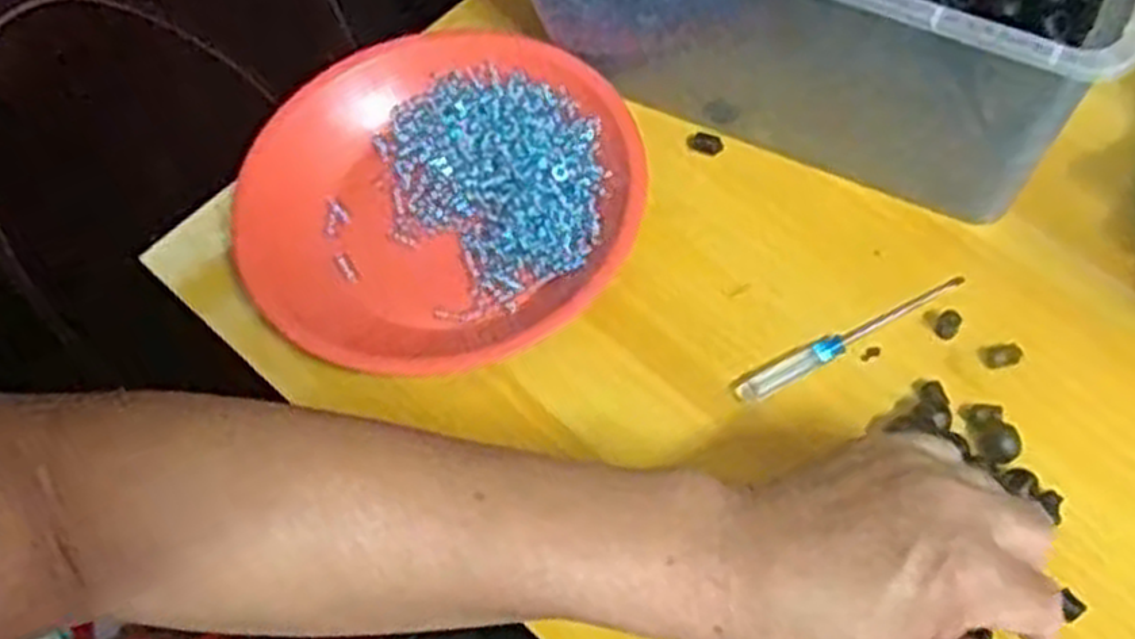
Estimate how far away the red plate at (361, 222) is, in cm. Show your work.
Endpoints: (231, 196), (647, 196)
Real size ≈ 20.6 cm
Size in pixels = 647 − 231 = 416 px
Focal length ≈ 1070 px
Depth = focal length × real size ÷ size in pixels = 1070 × 20.6 ÷ 416 = 53.0 cm
